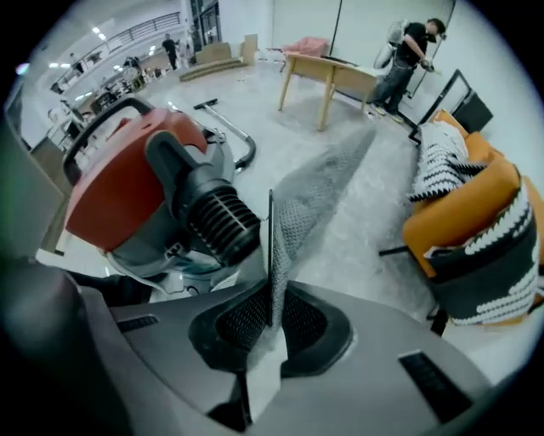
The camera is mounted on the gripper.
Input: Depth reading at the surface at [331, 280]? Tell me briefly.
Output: Close to 420 millimetres.
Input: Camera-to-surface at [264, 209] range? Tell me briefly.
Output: Looks like 524 millimetres.
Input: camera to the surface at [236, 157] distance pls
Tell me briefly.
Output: 643 millimetres, roughly.
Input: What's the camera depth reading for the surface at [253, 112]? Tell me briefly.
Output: It's roughly 870 millimetres from the lens.
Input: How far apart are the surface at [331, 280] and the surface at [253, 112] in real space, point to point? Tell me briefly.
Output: About 1233 millimetres.
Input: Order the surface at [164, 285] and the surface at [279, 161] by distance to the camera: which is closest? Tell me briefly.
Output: The surface at [164, 285] is closer.
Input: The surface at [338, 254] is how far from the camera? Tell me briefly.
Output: It's about 458 millimetres away.
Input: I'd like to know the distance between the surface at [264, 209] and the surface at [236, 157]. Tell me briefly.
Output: It comes to 353 millimetres.
